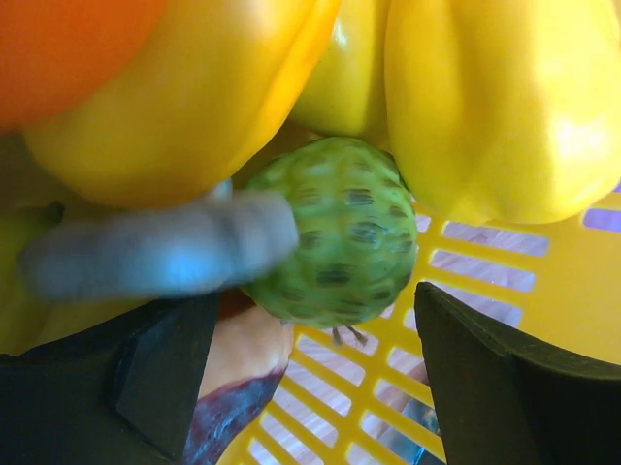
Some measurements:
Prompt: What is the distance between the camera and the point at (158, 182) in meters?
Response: Estimated at 0.086 meters.

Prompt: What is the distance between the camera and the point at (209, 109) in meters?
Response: Estimated at 0.079 meters.

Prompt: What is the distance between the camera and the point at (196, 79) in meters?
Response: Estimated at 0.075 meters.

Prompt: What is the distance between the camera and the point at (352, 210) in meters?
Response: Estimated at 0.120 meters.

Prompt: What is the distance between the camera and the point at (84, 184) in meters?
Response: Estimated at 0.083 meters.

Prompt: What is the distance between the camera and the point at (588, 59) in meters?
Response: Estimated at 0.095 meters.

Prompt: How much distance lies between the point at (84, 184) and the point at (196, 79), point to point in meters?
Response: That's roughly 0.035 meters.

